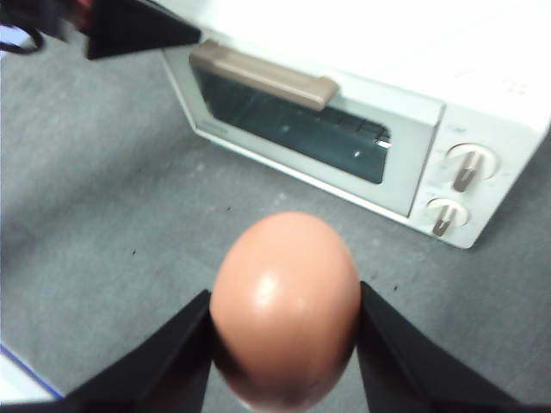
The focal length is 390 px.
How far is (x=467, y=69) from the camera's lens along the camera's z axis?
275mm

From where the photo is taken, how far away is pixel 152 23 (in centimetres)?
30.6

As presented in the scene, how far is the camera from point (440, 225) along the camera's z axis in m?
0.35

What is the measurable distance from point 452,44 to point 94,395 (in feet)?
1.03

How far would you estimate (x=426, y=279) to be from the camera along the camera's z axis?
405 millimetres

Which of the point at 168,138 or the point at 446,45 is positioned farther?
the point at 168,138

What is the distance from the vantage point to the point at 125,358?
0.08 m

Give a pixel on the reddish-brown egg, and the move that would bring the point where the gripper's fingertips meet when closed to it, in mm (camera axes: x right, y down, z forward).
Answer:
(284, 305), offset (0, -6, -32)

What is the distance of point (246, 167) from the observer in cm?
50.8

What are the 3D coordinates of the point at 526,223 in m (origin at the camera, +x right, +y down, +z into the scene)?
(0.266, 0.020, 0.426)

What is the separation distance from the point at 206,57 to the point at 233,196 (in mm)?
191

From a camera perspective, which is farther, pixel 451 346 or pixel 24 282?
pixel 24 282

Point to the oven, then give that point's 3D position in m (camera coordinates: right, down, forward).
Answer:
(405, 185), at (0.117, -0.019, 0.369)

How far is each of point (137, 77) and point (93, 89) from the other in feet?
0.24

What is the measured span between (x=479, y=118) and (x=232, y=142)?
30.1cm

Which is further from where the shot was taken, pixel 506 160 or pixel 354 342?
pixel 506 160

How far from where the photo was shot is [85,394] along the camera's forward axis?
0.225 feet

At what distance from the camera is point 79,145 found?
561 mm

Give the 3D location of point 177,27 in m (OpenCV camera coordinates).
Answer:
(-0.087, -0.147, 0.324)
